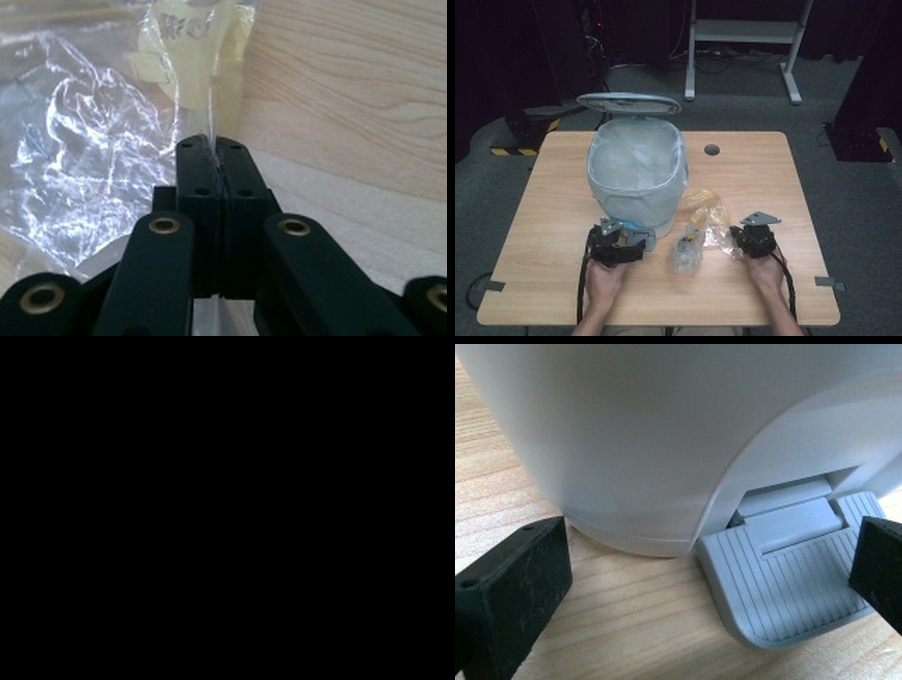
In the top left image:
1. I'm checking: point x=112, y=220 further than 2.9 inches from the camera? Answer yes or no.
Yes
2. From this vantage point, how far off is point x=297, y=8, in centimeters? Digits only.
16.1
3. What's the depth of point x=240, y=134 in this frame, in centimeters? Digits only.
12.1
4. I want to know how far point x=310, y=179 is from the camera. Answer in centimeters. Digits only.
12.2
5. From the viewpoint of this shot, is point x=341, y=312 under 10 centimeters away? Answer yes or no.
Yes
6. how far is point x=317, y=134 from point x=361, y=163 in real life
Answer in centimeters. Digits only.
1.7
